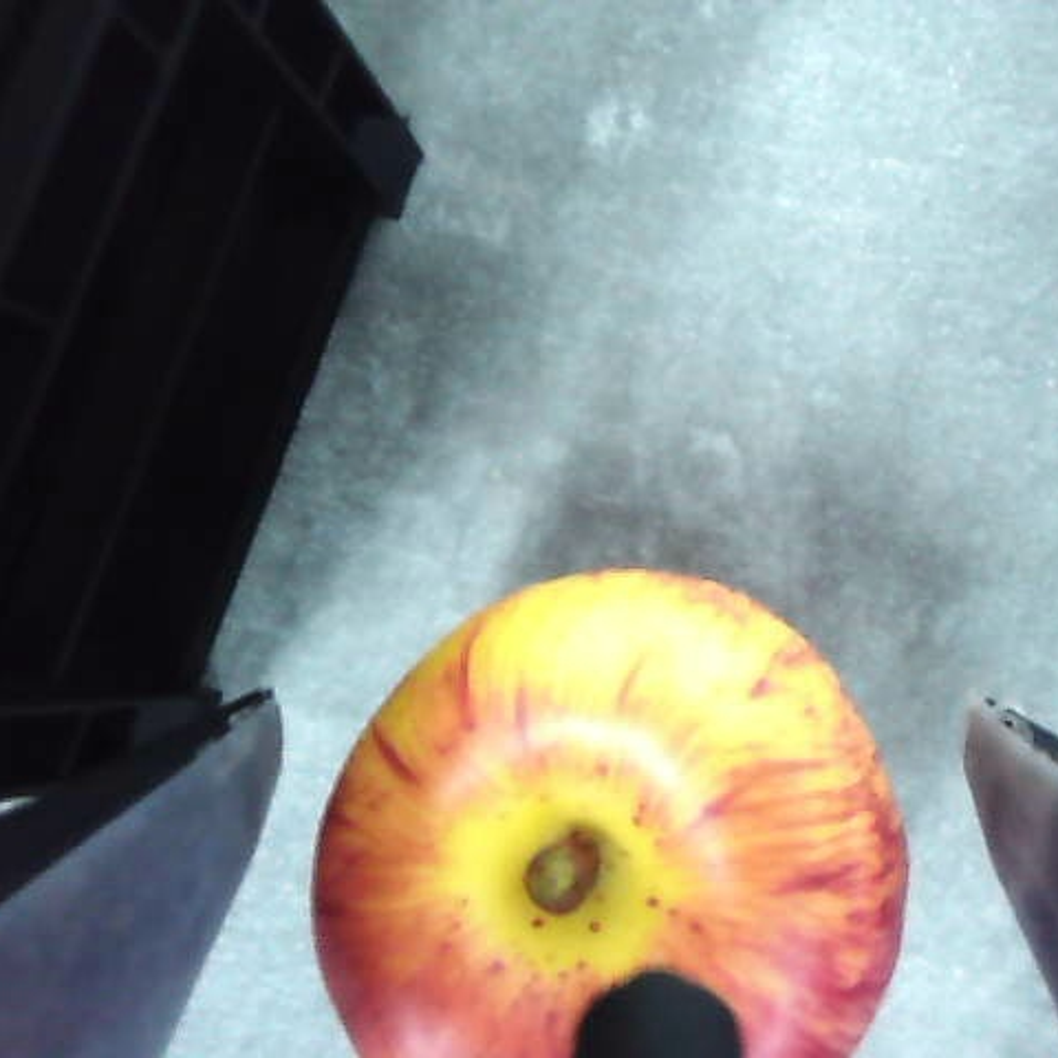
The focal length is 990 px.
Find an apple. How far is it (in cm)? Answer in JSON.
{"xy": [611, 823], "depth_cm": 10.5}
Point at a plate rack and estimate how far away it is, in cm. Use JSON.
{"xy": [111, 375], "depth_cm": 13.2}
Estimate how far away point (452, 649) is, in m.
0.117
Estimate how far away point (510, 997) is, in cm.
10.6
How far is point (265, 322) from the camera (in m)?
0.164
